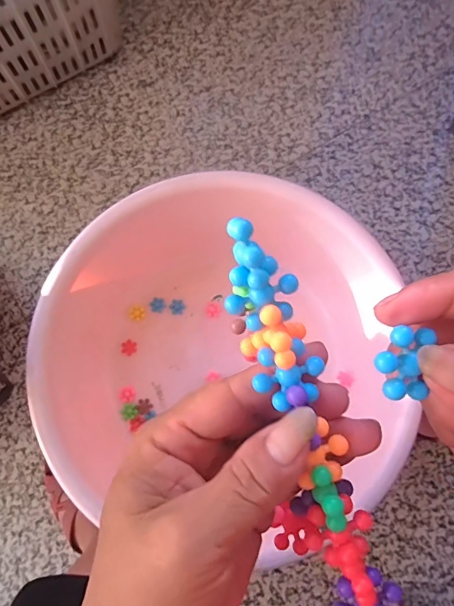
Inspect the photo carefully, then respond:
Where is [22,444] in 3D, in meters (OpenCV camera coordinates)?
(-0.331, 0.228, 0.657)

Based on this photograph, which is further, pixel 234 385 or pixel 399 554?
pixel 399 554

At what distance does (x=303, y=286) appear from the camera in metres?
0.67

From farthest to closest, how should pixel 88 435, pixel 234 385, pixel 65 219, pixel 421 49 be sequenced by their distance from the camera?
pixel 421 49
pixel 65 219
pixel 88 435
pixel 234 385

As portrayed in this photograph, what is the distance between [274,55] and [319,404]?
828mm

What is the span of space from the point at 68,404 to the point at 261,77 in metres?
0.68

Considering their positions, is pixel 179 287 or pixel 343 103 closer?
pixel 179 287

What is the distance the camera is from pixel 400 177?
75.3 cm

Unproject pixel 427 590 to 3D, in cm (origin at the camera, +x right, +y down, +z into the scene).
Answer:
(29.9, 43.0, 62.4)

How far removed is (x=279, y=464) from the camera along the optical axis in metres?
0.14

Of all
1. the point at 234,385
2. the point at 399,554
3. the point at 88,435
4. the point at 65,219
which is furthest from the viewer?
the point at 65,219

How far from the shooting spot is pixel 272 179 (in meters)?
0.57

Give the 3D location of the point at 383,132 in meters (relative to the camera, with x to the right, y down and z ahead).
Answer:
(0.286, -0.311, 0.776)

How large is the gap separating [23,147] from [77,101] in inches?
5.31

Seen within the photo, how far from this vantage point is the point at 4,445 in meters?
0.66

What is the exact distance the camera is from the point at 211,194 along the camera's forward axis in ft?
1.94

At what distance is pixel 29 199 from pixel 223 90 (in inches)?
16.20

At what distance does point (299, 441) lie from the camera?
142mm

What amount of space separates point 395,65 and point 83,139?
1.986ft

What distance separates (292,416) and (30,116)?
2.740ft

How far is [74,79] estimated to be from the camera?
31.04 inches

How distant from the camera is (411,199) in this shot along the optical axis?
2.436 feet
